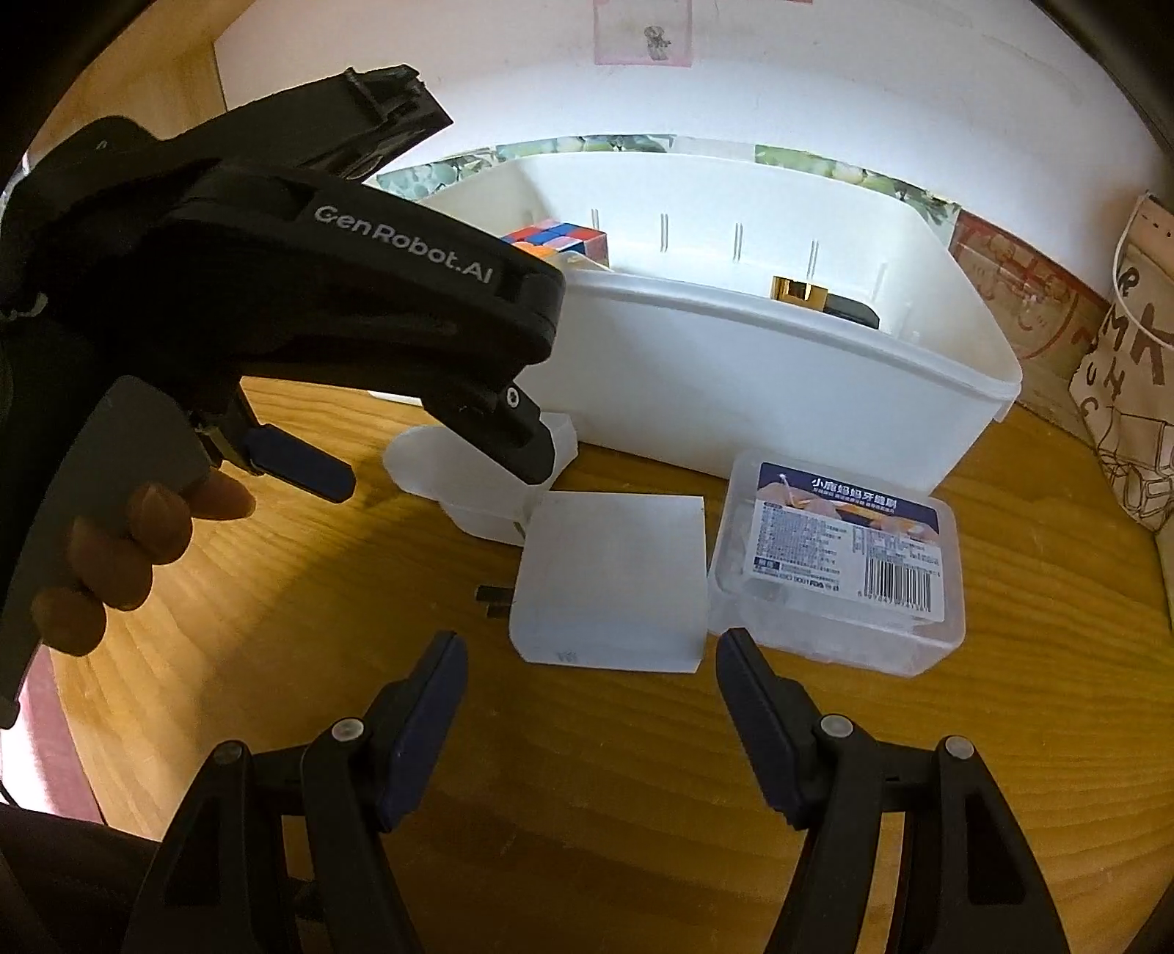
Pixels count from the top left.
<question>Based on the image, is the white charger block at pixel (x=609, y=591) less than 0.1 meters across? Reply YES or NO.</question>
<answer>YES</answer>
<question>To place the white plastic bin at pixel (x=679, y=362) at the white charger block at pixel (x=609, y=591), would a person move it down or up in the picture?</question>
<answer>down</answer>
